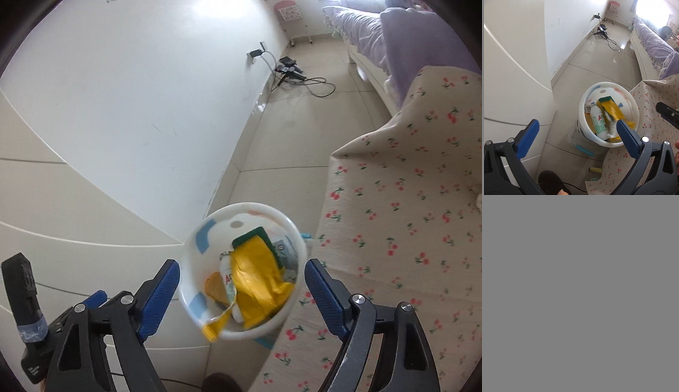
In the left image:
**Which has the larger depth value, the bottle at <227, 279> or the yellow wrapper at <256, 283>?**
bottle

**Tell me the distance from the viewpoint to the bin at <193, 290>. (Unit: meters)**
0.261

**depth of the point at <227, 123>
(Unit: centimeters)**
71.2

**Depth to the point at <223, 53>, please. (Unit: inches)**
25.3

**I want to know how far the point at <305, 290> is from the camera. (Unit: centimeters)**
16.2

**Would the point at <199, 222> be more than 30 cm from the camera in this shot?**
Yes

